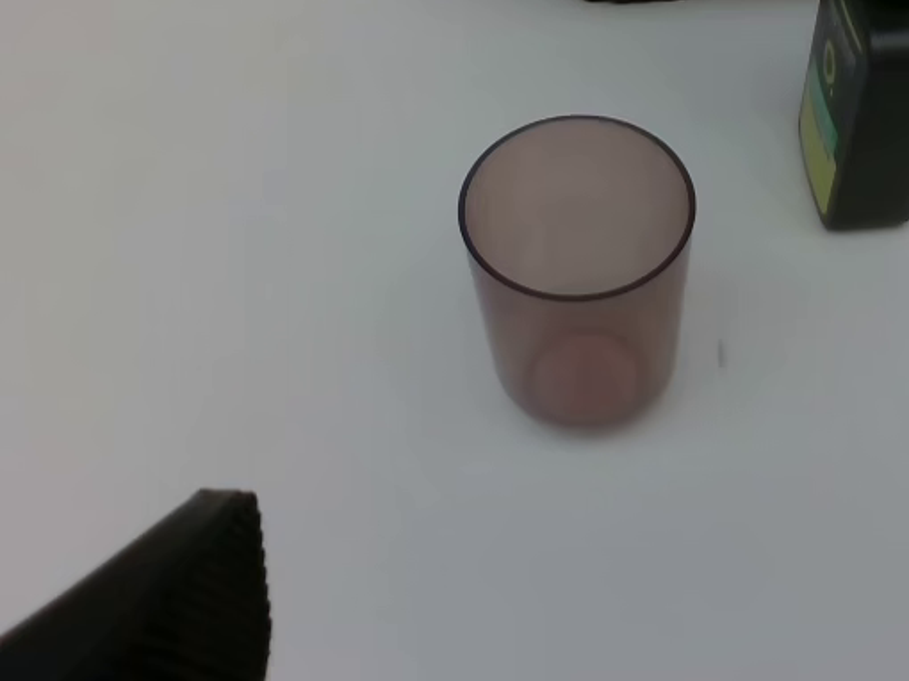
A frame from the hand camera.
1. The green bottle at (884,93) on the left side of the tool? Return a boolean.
False
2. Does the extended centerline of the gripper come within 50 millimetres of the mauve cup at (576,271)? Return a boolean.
False
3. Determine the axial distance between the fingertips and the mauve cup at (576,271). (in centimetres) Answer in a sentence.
To be level with the mauve cup at (576,271), the gripper must still advance 24 centimetres.
